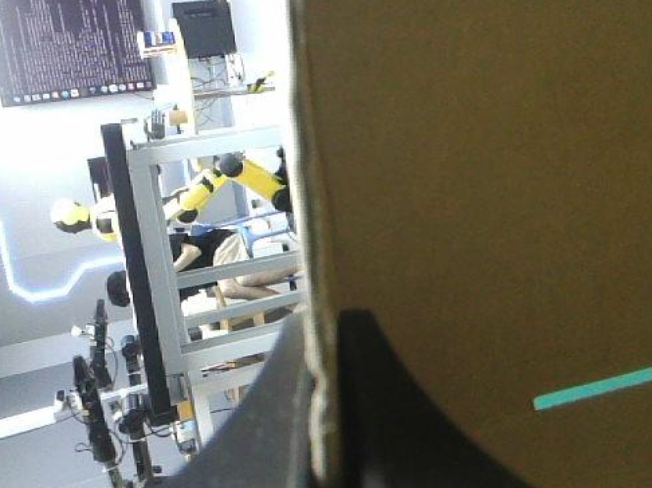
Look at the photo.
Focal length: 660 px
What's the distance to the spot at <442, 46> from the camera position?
17 centimeters
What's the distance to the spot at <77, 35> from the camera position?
435 centimeters
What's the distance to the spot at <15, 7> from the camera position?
422 centimeters
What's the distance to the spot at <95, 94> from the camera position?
446 centimeters
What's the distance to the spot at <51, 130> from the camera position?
442 centimeters
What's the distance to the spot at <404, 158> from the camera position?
17 centimeters
